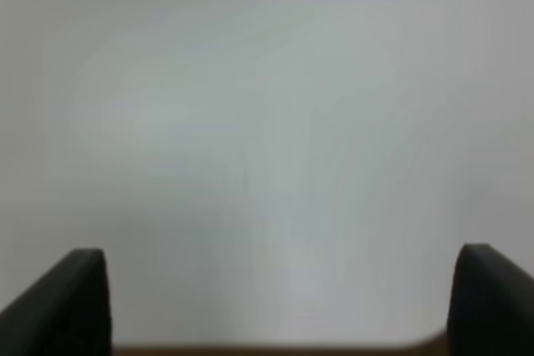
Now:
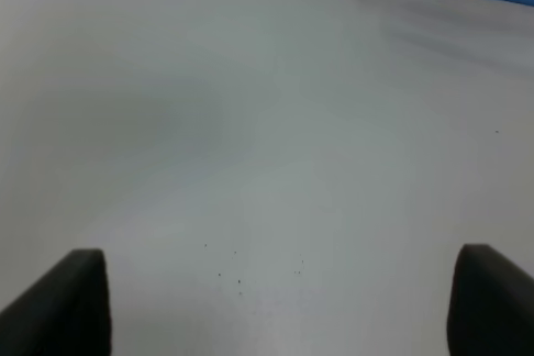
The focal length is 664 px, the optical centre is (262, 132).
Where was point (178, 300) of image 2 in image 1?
[181, 185]
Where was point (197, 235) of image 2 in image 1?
[200, 115]
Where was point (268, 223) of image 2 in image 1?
[278, 102]
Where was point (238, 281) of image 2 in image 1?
[246, 166]
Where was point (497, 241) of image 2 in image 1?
[530, 122]
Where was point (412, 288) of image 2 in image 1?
[433, 174]
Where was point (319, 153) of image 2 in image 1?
[337, 20]
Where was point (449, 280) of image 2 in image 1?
[474, 165]
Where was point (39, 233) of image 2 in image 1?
[26, 111]
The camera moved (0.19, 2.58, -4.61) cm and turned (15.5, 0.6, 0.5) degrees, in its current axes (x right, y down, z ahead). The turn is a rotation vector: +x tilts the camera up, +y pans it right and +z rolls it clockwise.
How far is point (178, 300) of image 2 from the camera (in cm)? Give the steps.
In image 1: (181, 185)
Lens distortion: small
Corrected for the turn = (181, 185) rotated by (-15.5, -0.6, -0.5) degrees = (170, 376)
Disparity in y = 376 − 300 = 76 px
Pixels from centre = 376 − 132 = 244 px
Depth = (focal length × move down − pixels from centre × move ahead) / disparity = (664 × 2.58 − 244 × (-4.61)) / 76 = (1713.12 − (-1124.84)) / 76 = 2837.96 / 76 = 37.3 cm
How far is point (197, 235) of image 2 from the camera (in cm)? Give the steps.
In image 1: (200, 115)
Lens distortion: small
Corrected for the turn = (200, 115) rotated by (-15.5, -0.6, -0.5) degrees = (192, 299)
Disparity in y = 299 − 235 = 64 px
Pixels from centre = 299 − 132 = 167 px
Depth = (focal length × move down − pixels from centre × move ahead) / disparity = (664 × 2.58 − 167 × (-4.61)) / 64 = (1713.12 − (-769.87)) / 64 = 2482.99 / 64 = 38.8 cm
